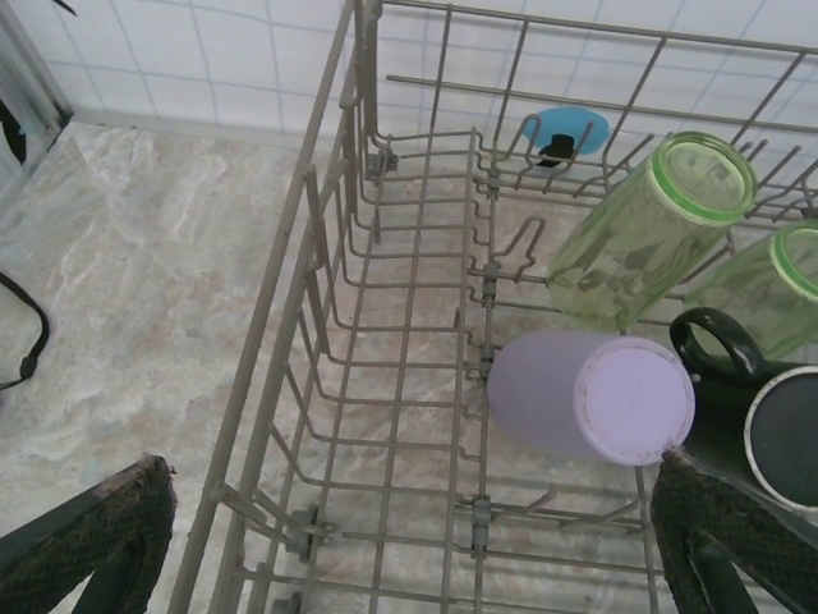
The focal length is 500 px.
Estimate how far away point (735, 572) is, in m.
0.082
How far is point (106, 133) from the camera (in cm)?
52.7
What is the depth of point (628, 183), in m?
0.305
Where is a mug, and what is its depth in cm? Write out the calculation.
Pixel: (757, 403)
Edge pixels: (717, 464), (775, 363)
Span in pixels = √((775 - 717)² + (464 - 363)²) = 116 px
Real span ≈ 6.7 cm
Depth = focal length · real span / span in pixels = 500 · 6.7 / 116 = 28.9 cm
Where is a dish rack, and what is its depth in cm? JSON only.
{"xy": [367, 489], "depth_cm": 35.0}
